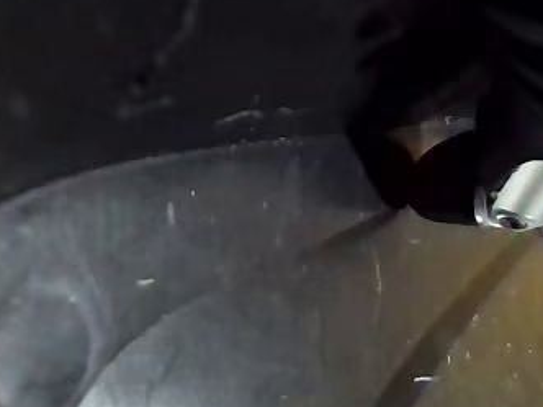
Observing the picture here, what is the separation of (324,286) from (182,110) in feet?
0.213

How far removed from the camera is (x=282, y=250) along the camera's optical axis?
0.525ft

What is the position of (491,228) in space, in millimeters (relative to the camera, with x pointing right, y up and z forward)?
(65, -7, 140)

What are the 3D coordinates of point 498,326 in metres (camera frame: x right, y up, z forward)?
(0.066, -0.036, 0.137)

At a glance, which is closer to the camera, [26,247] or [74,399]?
[74,399]

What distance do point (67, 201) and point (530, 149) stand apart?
12.3 cm

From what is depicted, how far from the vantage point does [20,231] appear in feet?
0.465

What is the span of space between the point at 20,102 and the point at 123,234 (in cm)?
4.3

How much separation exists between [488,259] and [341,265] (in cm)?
4.7

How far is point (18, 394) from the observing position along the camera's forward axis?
115 mm

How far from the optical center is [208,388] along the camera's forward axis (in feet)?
0.369

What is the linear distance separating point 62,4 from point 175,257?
0.235ft

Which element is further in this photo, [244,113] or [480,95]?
[244,113]

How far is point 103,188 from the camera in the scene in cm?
14.9

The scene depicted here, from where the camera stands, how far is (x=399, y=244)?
14.5 cm

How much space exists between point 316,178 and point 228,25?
0.193 feet

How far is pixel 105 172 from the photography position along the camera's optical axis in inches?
5.87

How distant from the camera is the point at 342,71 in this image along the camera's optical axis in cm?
12.9

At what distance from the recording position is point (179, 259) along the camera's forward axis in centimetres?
15.1

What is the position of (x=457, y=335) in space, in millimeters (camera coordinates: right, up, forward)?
(53, -38, 136)

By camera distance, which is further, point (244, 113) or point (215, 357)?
point (244, 113)
